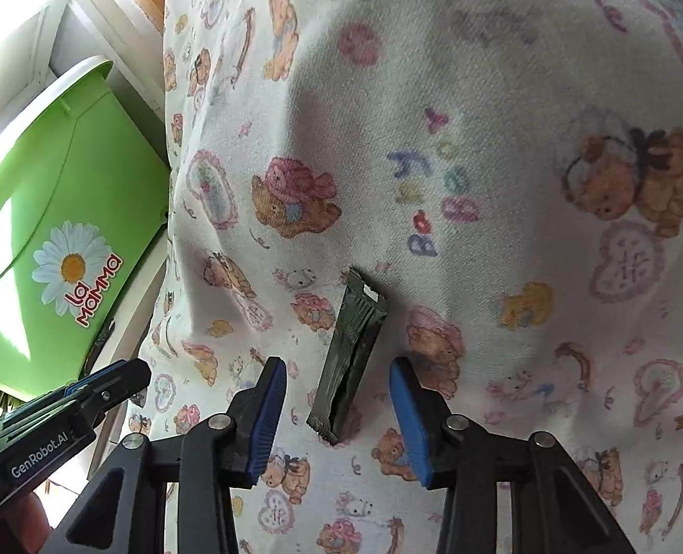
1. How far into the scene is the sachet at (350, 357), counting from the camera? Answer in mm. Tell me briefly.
Around 113 mm.
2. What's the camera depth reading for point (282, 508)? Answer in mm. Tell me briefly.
Roughly 133 mm from the viewpoint.
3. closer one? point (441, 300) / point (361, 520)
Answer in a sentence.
That would be point (441, 300).
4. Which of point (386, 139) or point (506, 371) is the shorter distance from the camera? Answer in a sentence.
Point (386, 139) is the nearer one.
